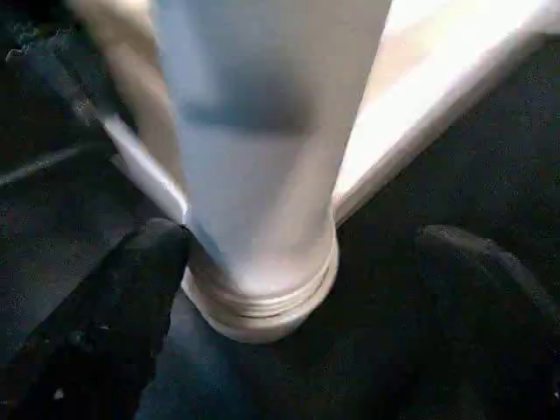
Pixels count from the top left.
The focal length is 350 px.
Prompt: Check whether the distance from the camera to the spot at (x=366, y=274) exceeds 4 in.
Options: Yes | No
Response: Yes

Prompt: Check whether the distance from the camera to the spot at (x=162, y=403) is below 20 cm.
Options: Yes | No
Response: Yes

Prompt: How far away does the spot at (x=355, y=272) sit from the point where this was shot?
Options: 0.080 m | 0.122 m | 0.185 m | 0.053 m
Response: 0.185 m

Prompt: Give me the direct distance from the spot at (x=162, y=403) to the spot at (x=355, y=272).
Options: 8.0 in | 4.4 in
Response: 4.4 in

